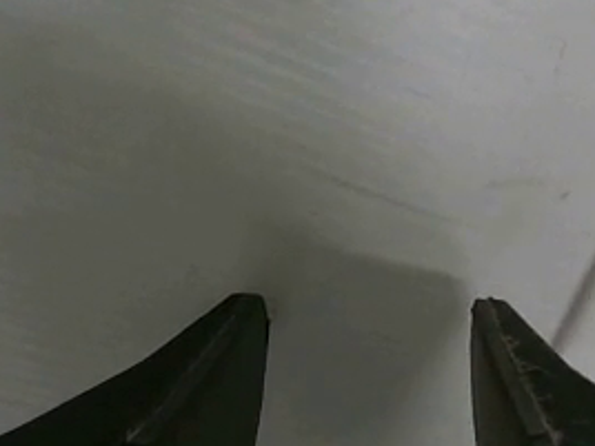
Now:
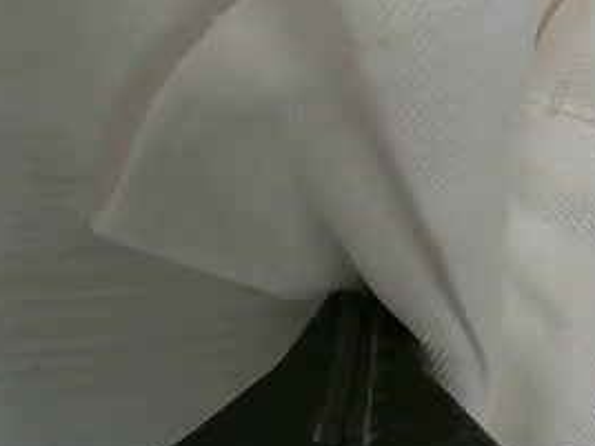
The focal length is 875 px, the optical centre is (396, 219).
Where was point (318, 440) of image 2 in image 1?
on the gripper
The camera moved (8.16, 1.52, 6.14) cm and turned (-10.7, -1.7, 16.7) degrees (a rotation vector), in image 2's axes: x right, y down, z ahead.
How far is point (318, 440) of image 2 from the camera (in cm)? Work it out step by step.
In image 1: it moves with the camera, so can't triangulate
Estimated depth ≈ 8.5 cm
